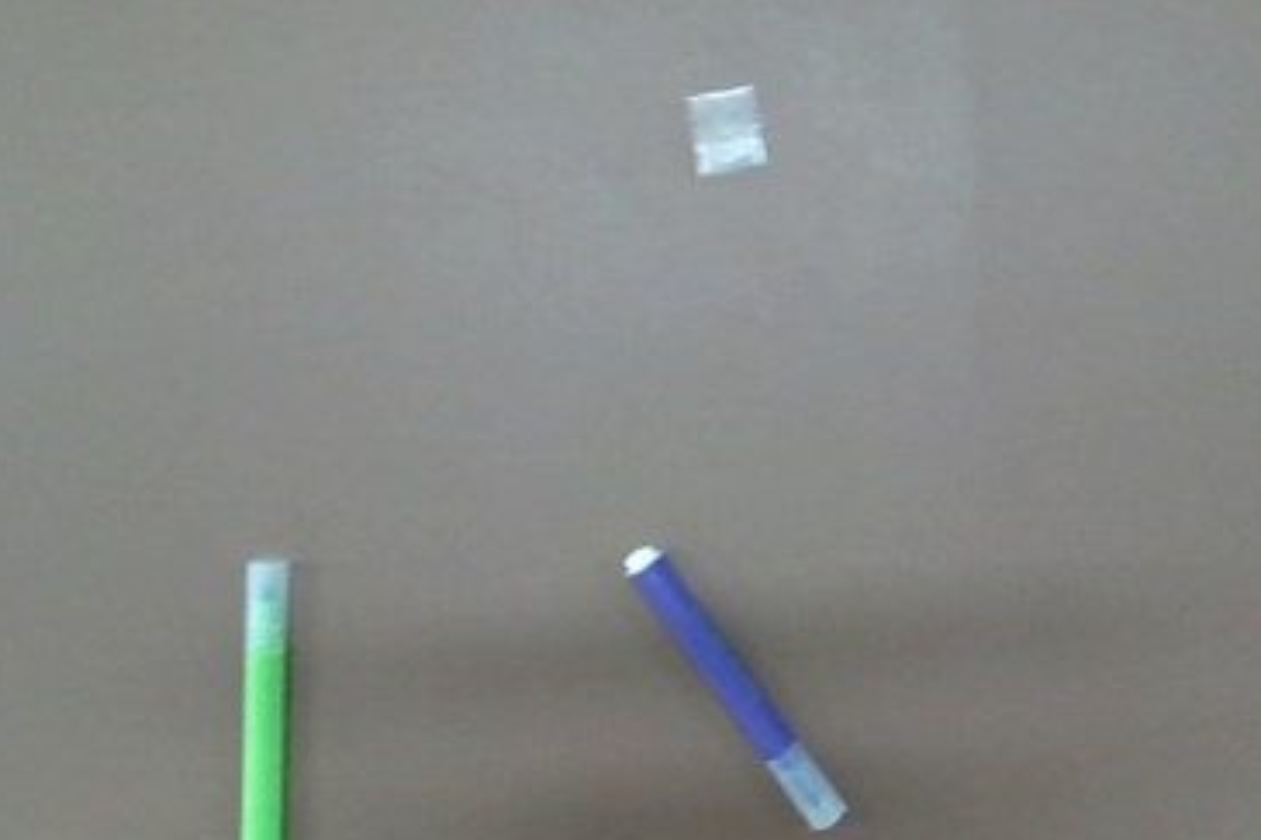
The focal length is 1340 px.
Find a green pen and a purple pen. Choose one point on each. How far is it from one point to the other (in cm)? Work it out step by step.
Green pen: pixel (264, 575), depth ≈ 52.9 cm
Purple pen: pixel (647, 565), depth ≈ 52.0 cm
Gap in the image plane ≈ 15.2 cm
Depth gap = 52.9 - 52.0 = 0.9 cm
Total distance = √(gap in the image plane² + depth gap²) = √(15.2² + 0.9²) = 15.2 cm
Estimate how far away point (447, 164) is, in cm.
51.0
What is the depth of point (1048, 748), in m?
0.534
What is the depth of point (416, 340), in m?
0.519
